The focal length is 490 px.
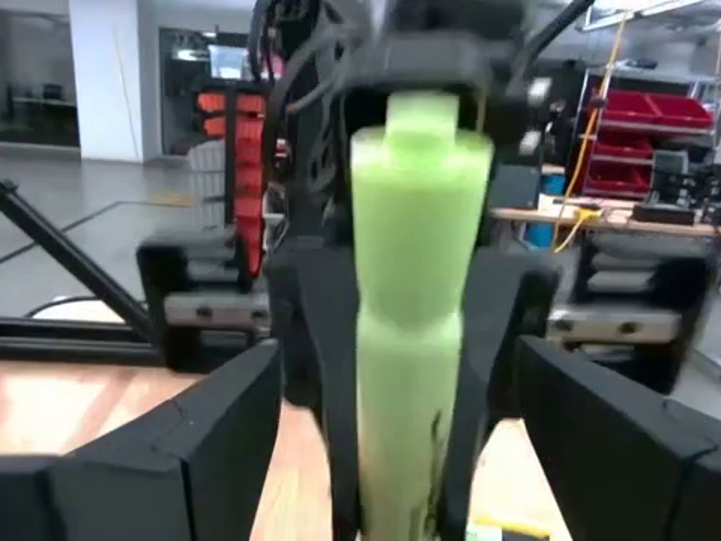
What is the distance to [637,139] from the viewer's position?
4352mm

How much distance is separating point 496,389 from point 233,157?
8.010ft

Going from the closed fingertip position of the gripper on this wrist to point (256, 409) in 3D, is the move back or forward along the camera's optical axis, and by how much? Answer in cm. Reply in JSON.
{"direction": "back", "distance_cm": 2.6}

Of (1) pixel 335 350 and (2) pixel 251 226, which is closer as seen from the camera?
(1) pixel 335 350

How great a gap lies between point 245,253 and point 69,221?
3.955 m

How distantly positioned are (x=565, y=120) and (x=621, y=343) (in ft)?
14.456

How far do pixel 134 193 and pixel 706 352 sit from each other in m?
4.454

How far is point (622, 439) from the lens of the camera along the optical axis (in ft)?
0.229

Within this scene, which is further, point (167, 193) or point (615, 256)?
point (167, 193)

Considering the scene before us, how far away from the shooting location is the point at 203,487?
63 millimetres

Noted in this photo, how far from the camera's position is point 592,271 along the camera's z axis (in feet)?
0.520

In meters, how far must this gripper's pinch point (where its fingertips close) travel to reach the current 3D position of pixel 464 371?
0.025

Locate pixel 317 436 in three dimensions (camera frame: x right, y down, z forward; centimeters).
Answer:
(-4.2, 16.2, 47.1)

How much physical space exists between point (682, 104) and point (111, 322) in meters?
5.111

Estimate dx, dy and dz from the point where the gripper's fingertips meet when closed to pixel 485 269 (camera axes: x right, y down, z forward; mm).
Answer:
(29, -19, 35)

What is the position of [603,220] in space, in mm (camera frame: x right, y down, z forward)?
(1083, -225, 2198)

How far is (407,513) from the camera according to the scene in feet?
0.328

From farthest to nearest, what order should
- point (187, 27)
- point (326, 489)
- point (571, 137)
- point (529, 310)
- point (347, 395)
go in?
point (187, 27) > point (571, 137) > point (326, 489) > point (529, 310) > point (347, 395)

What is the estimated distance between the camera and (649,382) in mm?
171

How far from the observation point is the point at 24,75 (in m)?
4.721

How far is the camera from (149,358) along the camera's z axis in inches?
21.75

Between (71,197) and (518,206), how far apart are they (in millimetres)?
3749

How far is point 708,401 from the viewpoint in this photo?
7.401 ft

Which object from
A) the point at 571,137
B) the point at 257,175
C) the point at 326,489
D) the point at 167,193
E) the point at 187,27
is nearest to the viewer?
the point at 326,489

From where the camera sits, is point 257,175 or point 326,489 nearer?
point 326,489

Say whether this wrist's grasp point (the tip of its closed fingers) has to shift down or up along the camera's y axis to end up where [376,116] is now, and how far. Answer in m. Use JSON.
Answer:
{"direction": "up", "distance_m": 0.068}

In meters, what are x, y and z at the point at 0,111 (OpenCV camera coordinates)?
(-3.618, -1.594, 4.756)
